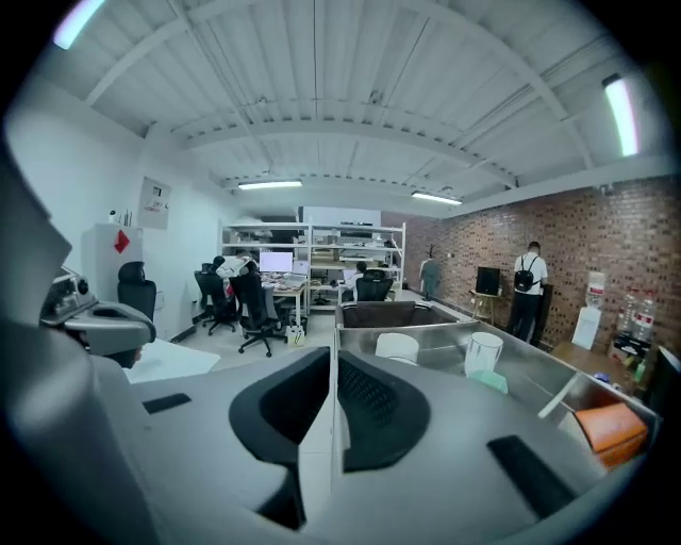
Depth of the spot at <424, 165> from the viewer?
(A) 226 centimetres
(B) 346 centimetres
(A) 226 centimetres
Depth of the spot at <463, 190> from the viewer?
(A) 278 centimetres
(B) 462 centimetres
(A) 278 centimetres
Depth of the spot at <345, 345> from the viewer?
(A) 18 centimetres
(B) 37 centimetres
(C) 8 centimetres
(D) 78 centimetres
(B) 37 centimetres
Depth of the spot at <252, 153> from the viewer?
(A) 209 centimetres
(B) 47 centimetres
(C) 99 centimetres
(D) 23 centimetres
(A) 209 centimetres
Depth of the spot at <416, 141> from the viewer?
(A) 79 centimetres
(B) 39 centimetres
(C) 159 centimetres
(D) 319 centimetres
(C) 159 centimetres
